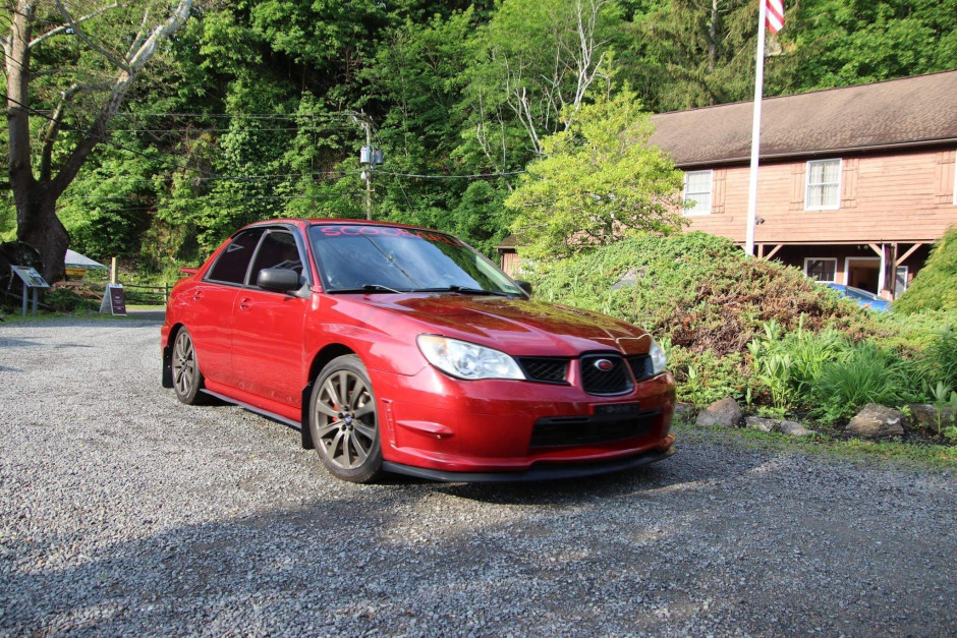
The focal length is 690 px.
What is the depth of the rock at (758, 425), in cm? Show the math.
Opposite edges: (745, 421), (776, 425)
True size: about 27.0 cm
Size in pixels = sqrt((776 - 745)^2 + (425 - 421)^2) = 31 px
Depth = focal length * true size / size in pixels = 690 * 27.0 / 31 = 601.0 cm
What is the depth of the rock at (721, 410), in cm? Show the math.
Opposite edges: (696, 417), (741, 417)
True size: about 39.6 cm
Size in pixels = 741 - 696 = 45 px
Depth = focal length * true size / size in pixels = 690 * 39.6 / 45 = 607.2 cm
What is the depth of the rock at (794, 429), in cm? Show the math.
Opposite edges: (778, 426), (815, 432)
True size: about 31.6 cm
Size in pixels = sqrt((815 - 778)^2 + (432 - 426)^2) = 37 px
Depth = focal length * true size / size in pixels = 690 * 31.6 / 37 = 589.3 cm
